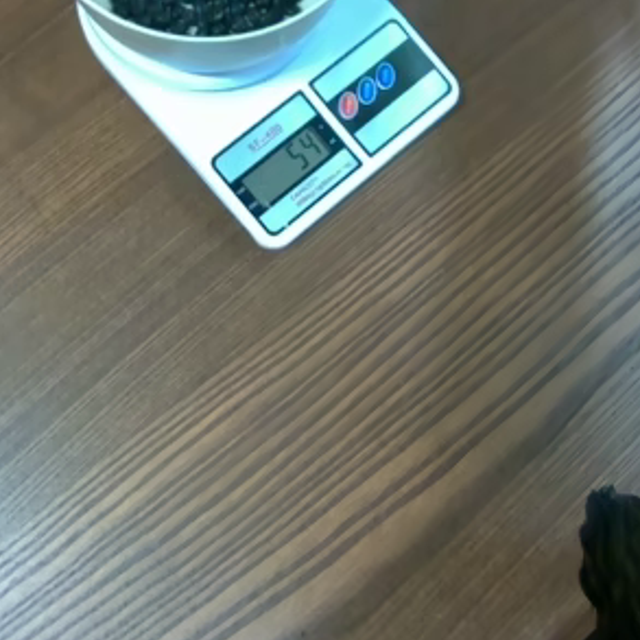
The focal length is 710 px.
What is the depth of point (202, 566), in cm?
36.7
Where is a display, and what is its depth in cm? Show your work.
Position in the image: (302, 151)
Opposite edges: (251, 195), (321, 139)
Span in pixels = sqrt((321 - 251)^2 + (195 - 139)^2) = 90 px
True span ≈ 5.1 cm
Distance from the camera = focal length * true span / span in pixels = 710 * 5.1 / 90 = 40.2 cm
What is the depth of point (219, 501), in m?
0.374
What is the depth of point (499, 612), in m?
0.370
